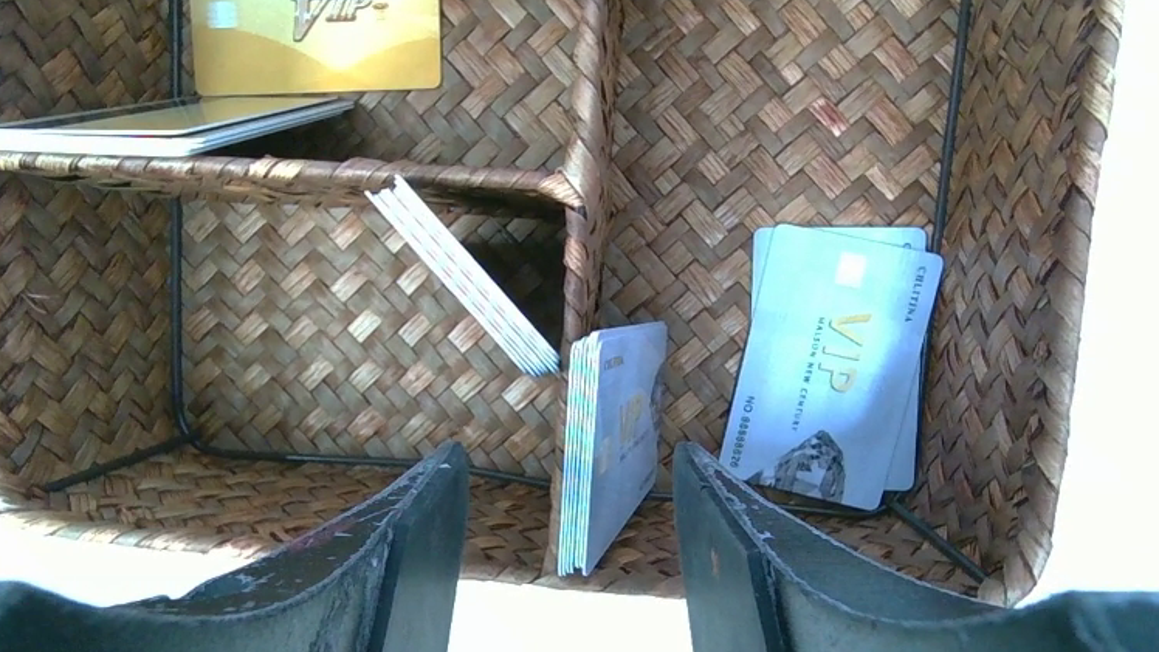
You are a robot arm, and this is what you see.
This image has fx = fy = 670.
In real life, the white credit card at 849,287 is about 8.4 cm long.
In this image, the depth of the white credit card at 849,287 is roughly 21.3 cm.
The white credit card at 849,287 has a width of 5.1 cm.
